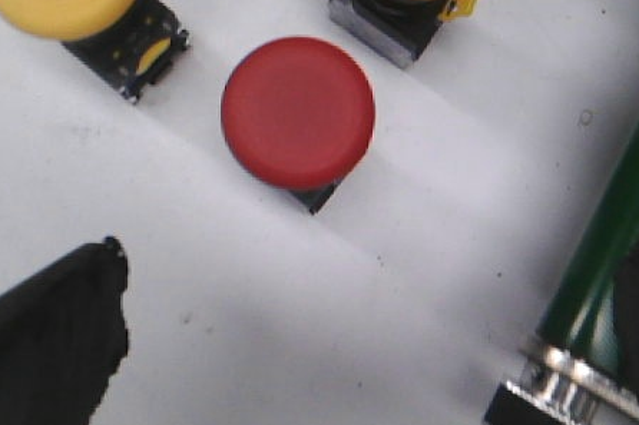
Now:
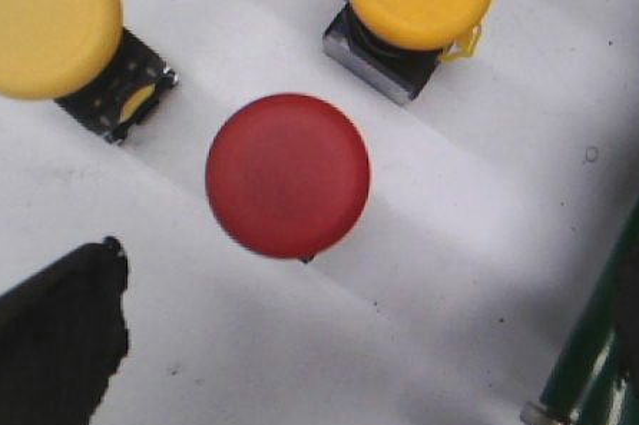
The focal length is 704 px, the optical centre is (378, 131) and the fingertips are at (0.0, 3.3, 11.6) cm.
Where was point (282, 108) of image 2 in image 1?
[294, 49]
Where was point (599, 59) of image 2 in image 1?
[593, 26]
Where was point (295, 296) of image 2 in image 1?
[302, 250]
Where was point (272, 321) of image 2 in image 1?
[280, 273]
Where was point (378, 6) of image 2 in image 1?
out of view
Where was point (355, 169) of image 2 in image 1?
[361, 107]
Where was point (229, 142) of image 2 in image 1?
[243, 79]
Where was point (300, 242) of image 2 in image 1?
[308, 173]
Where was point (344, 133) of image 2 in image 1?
[351, 74]
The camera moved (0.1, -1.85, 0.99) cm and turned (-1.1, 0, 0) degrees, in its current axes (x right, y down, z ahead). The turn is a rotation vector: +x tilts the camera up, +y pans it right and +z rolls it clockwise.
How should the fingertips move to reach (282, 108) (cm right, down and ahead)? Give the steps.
In image 1: (294, 49)
Lens distortion: small
Without the rotation = (294, 49) rotated by (1.1, 0, 0) degrees = (294, 35)
Shift in y = 35 − 108 = -73 px
Pixels from centre = 35 − 131 = -96 px
Depth = (focal length × move down − pixels from centre × move ahead) ÷ shift = (704 × (-1.85) − (-96) × 0.99) ÷ (-73) = (-1302.4 − (-95.04)) ÷ (-73) = -1207.36 ÷ (-73) = 16.5 cm
Right of the camera = (x − centre x) × depth ÷ focal length = (282 − 378) × 16.5 ÷ 704 = -2.2 cm
Down from the camera = (y − centre y) × depth ÷ focal length = (108 − 131) × 16.5 ÷ 704 = -0.5 cm
From the fingertips = (right, down, depth) − fingertips = (-2.2, -0.5, 16.5) − (0.0, 3.3, 11.6) = (-2.2, -3.8, 4.9) cm
Would closing now pinch that exact spot? no
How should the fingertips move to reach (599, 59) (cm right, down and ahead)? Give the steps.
In image 1: (593, 26)
Lens distortion: small
Without the rotation = (593, 26) rotated by (1.1, 0, 0) degrees = (594, 12)
Shift in y = 12 − 59 = -47 px
Pixels from centre = 12 − 131 = -119 px
Depth = (focal length × move down − pixels from centre × move ahead) ÷ shift = (704 × (-1.85) − (-119) × 0.99) ÷ (-47) = (-1302.4 − (-117.81)) ÷ (-47) = -1184.59 ÷ (-47) = 25.2 cm
Right of the camera = (x − centre x) × depth ÷ focal length = (599 − 378) × 25.2 ÷ 704 = 7.9 cm
Down from the camera = (y − centre y) × depth ÷ focal length = (59 − 131) × 25.2 ÷ 704 = -2.6 cm
From the fingertips = (right, down, depth) − fingertips = (7.9, -2.6, 25.2) − (0.0, 3.3, 11.6) = (7.9, -5.9, 13.6) cm
Would closing now pinch that exact spot? no
